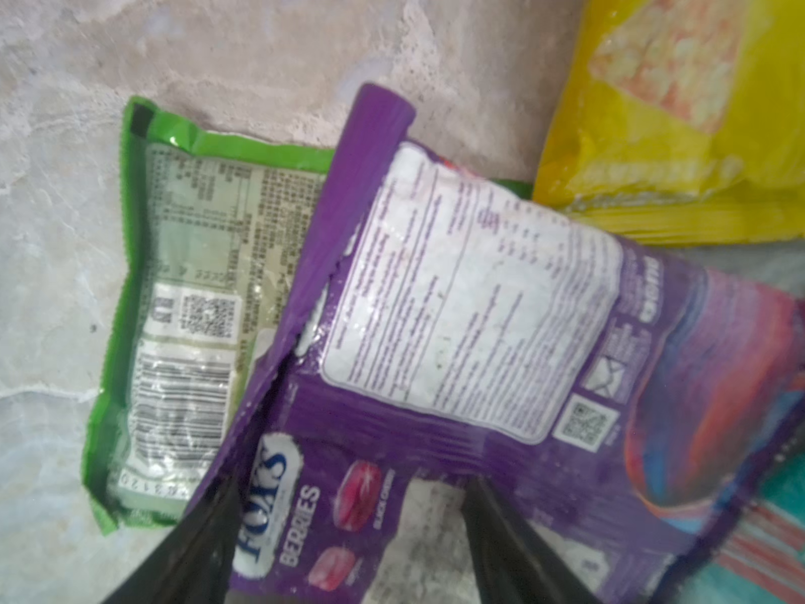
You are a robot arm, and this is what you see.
how far is the yellow packet near (706, 137) away from the gripper tips
No need to be exact. -> My estimate: 14 centimeters.
Would the tool's pointing direction hit within 3 centimeters of the face-down purple packet near (511, 347)? Yes or no? -> no
Still short of the green packet near (219, 196) after the jaws advance 6 centimeters straight ahead? Yes or no? -> no
Up or down in my own frame, to aim at the green packet near (219, 196)? -> Up, toward the green packet near (219, 196).
What lateral offset do the fingertips have to make up to be aligned with the green packet near (219, 196)? No need to be exact. -> 4 centimeters to the left to line up with the green packet near (219, 196).
